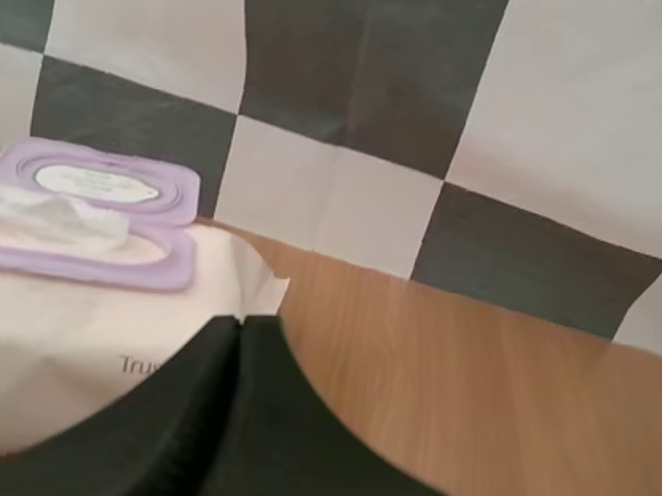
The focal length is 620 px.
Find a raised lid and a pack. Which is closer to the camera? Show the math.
Raised lid: at (93, 181), depth ≈ 35.0 cm
Pack: at (26, 318), depth ≈ 23.9 cm
Comparison: 23.9 < 35.0
Closer: pack
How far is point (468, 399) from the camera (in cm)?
36.3
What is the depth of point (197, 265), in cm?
28.9
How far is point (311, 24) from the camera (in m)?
0.392
